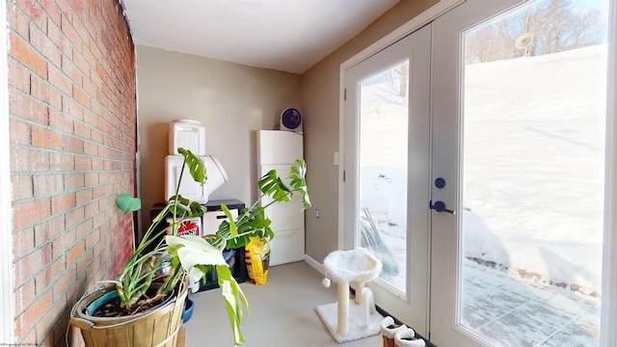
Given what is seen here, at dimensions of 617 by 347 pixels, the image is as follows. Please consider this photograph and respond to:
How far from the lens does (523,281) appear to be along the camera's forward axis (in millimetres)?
1148

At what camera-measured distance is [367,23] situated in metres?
2.02

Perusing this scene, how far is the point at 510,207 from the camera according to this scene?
1196 millimetres

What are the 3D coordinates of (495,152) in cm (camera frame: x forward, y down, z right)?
(125, -11, 95)

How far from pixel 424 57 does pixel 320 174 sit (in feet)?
4.98

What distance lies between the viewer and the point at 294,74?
3141 millimetres

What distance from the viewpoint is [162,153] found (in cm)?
254

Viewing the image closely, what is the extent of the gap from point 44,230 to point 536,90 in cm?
189

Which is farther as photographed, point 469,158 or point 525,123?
point 469,158

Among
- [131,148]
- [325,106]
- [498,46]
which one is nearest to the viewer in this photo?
[498,46]

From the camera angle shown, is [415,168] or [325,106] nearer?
[415,168]

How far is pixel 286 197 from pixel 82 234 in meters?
0.83

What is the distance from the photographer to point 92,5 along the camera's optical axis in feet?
3.76

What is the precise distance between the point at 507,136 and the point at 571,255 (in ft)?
1.86

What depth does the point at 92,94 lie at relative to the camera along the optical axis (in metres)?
1.12

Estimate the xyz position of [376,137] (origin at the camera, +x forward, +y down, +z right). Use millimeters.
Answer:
(1978, -292, 549)

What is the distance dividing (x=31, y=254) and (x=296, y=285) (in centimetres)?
207

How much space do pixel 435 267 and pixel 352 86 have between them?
1588 millimetres

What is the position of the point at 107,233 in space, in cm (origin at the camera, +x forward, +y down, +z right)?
(128, 31, -105)

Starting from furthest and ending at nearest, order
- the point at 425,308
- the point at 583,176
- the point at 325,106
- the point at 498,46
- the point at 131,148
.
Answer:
the point at 325,106 → the point at 131,148 → the point at 425,308 → the point at 498,46 → the point at 583,176

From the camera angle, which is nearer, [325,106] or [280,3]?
[280,3]

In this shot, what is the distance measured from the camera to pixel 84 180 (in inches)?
38.5

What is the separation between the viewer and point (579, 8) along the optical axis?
986 mm
